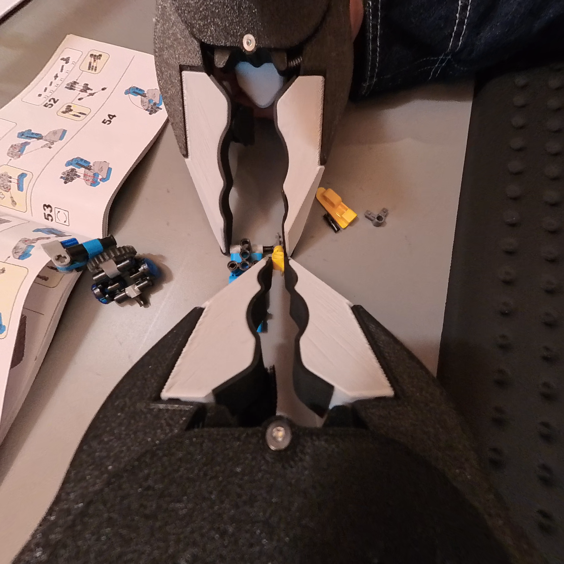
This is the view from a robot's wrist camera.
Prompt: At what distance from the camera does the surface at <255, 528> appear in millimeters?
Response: About 40mm from the camera.

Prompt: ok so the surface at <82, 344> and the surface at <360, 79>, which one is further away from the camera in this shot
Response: It's the surface at <360, 79>.

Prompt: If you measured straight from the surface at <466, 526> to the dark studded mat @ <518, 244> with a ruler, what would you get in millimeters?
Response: Roughly 189mm.

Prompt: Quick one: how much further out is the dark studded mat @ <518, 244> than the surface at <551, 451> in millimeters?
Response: Approximately 31mm.

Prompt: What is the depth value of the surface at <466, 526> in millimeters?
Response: Around 40mm.

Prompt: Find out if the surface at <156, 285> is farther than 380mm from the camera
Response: No.

